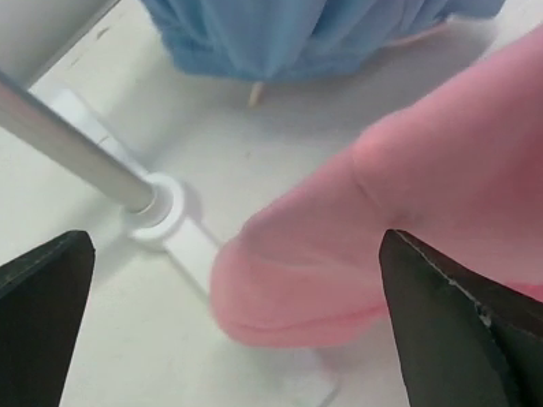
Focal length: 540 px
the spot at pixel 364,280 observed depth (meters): 0.189
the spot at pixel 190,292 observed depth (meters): 0.396
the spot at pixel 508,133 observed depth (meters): 0.130
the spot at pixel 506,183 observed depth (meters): 0.145
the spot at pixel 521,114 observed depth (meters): 0.126
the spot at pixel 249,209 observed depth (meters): 0.402
